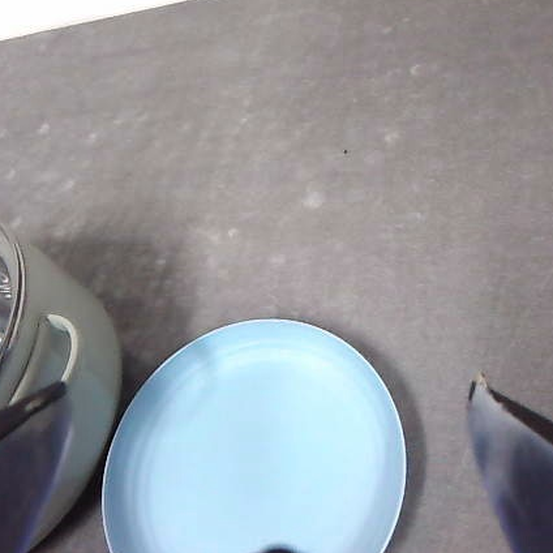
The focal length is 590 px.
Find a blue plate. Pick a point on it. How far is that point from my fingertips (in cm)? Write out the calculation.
Where the fingertips would meet: pixel (269, 397), depth ~ 13.4 cm
Blue plate: pixel (261, 441), depth ~ 39.9 cm
Forward = object depth - fingertip depth = 39.9 - 13.4 = 26.5 cm
Right of the fingertips ~ -0.6 cm
Down from the fingertips ~ 8.1 cm
Straight-line distance = sqrt(forward**2 + right**2 + down**2) = sqrt(26.5**2 + (-0.6)**2 + 8.1**2) = 27.7 cm
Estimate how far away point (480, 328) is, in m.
0.395
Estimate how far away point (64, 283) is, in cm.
41.4
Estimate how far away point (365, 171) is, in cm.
50.1
